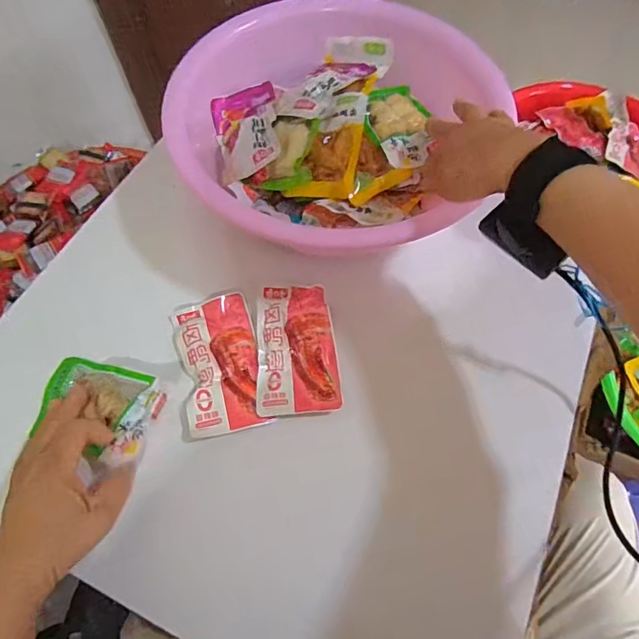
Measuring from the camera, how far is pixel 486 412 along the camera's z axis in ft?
1.39

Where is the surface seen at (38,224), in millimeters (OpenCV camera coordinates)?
(-409, -138, 656)

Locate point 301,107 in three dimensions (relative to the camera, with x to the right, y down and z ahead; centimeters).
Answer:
(-1.9, -22.7, 48.2)

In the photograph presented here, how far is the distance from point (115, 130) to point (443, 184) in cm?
71.4

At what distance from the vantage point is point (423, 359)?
0.44 metres

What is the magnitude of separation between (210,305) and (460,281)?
0.27 m

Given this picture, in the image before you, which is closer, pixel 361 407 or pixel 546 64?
pixel 361 407

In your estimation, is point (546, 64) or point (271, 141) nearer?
point (271, 141)

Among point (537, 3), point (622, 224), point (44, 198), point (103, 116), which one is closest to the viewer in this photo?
point (622, 224)

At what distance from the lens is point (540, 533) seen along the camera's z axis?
377mm

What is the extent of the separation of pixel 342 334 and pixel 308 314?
40 millimetres

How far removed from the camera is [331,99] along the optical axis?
1.618ft

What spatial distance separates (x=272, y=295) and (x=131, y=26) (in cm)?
69.1

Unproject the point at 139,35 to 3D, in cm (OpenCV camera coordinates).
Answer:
(-33.9, -53.4, 84.8)

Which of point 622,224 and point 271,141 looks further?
point 271,141

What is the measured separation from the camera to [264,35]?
516 millimetres

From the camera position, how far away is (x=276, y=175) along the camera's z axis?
18.62 inches

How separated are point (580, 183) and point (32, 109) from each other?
0.81 metres

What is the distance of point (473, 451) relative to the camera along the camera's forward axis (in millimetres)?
410

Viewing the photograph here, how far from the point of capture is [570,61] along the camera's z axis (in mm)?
1739

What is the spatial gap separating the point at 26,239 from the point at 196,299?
34.4 centimetres

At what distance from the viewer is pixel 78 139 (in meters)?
0.80

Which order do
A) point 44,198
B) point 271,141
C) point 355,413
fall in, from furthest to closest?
1. point 44,198
2. point 271,141
3. point 355,413
